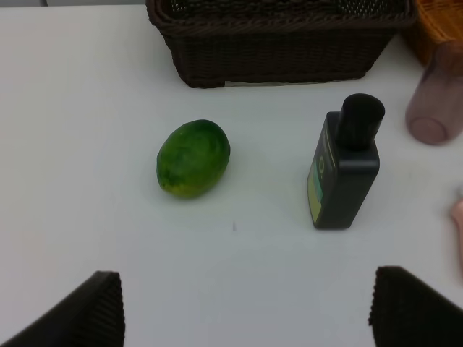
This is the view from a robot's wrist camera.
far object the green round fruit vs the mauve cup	The mauve cup
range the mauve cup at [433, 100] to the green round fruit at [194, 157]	25.9 centimeters
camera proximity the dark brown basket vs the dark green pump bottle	The dark green pump bottle
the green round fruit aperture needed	6.3 centimeters
